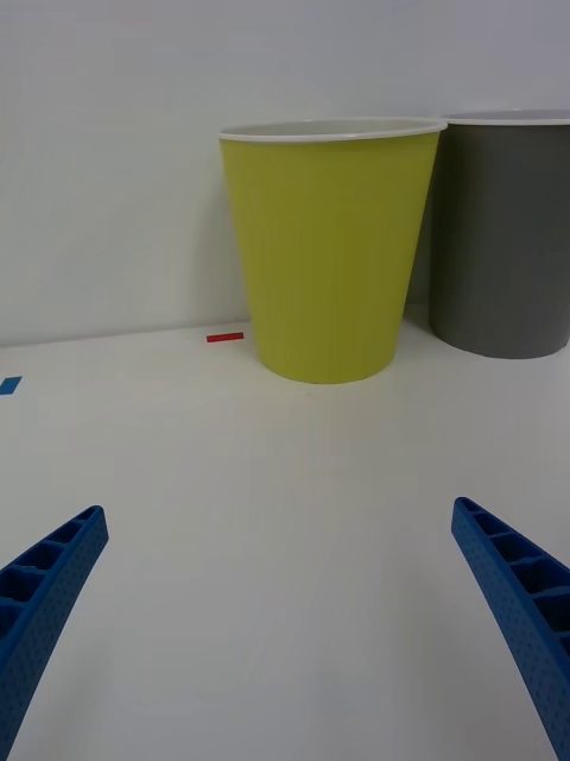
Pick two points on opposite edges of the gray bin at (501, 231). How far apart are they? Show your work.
True size ≈ 28.2 cm
Edge pixels: (499, 113), (499, 357)
Size in the image = 357 − 113 = 244 px
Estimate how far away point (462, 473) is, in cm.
36.2
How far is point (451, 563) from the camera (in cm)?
29.4
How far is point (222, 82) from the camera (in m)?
0.478
